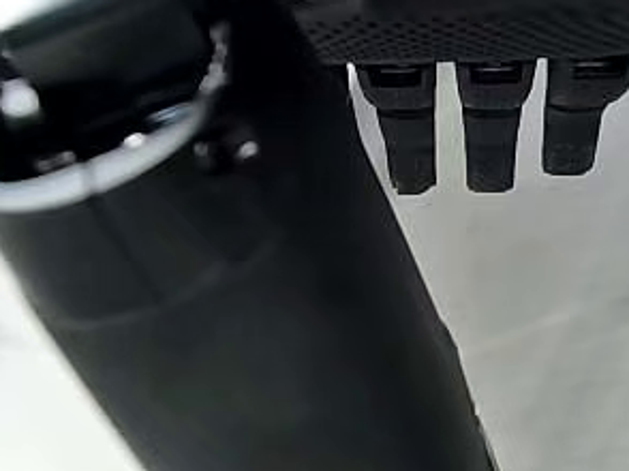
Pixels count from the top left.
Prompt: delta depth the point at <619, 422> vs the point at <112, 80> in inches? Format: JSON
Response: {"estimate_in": 25.6}

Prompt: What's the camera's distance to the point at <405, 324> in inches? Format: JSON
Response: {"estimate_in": 2.4}

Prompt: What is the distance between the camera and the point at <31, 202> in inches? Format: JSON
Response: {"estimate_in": 2.0}

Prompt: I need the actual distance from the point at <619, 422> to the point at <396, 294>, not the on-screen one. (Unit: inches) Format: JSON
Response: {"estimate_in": 29.9}

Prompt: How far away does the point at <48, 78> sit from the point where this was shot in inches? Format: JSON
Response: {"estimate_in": 2.2}

